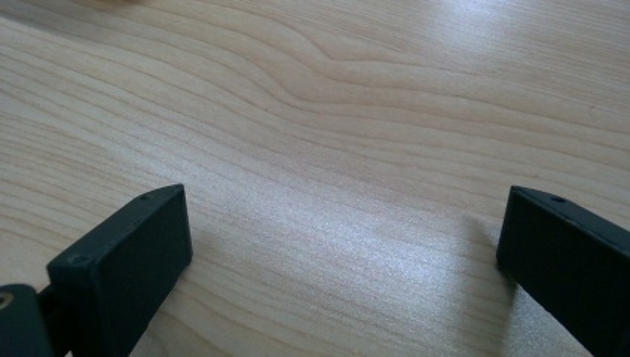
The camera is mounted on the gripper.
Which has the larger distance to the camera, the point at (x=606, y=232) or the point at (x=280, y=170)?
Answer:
The point at (x=280, y=170)
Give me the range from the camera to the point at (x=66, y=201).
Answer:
10.7 cm
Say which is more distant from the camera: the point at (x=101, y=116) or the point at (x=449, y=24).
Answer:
The point at (x=449, y=24)
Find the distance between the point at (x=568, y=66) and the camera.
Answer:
13.3 cm
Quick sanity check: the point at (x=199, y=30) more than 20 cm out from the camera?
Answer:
Nope
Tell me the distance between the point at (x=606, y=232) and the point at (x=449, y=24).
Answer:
11.4 cm
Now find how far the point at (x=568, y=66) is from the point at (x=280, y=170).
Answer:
12.7 cm
